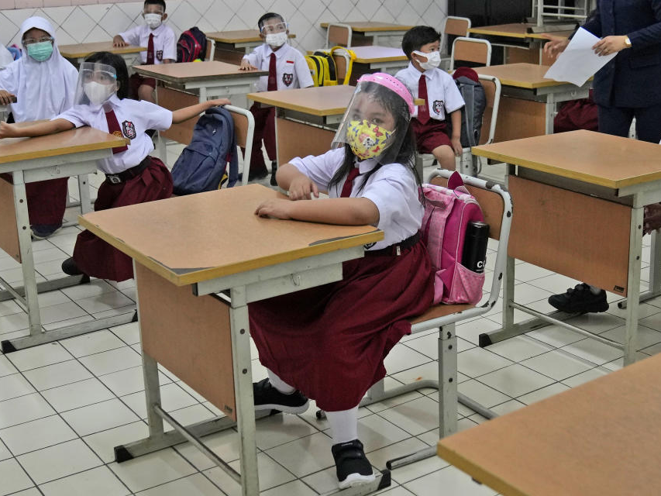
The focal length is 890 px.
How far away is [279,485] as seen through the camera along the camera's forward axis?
2656mm

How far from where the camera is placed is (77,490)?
265cm

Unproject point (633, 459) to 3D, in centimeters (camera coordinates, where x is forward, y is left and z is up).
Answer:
(135, -46, -32)

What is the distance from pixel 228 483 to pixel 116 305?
1642 mm

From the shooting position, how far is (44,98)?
4949mm

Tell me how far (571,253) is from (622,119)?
1189mm

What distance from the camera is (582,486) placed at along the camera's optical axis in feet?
4.20

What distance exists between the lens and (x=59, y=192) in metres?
4.57

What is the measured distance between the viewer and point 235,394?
2332 mm

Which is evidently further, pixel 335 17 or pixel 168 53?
pixel 335 17

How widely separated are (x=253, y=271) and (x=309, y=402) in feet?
3.32

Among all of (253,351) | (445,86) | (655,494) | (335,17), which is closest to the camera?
(655,494)

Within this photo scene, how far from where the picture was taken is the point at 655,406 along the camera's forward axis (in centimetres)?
152

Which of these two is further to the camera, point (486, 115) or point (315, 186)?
point (486, 115)

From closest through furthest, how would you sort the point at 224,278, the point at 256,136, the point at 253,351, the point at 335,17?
the point at 224,278 < the point at 253,351 < the point at 256,136 < the point at 335,17

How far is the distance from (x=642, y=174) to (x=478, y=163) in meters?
2.54

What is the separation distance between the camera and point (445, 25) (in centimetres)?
961

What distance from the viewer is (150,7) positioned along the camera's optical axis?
25.3 ft

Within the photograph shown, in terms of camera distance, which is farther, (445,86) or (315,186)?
(445,86)

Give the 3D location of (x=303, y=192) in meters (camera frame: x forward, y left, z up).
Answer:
(2.71, 0.08, 0.17)

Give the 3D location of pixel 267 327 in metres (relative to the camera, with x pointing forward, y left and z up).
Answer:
(2.65, 0.19, -0.24)

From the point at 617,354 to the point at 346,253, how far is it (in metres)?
1.60

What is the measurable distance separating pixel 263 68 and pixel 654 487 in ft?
17.6
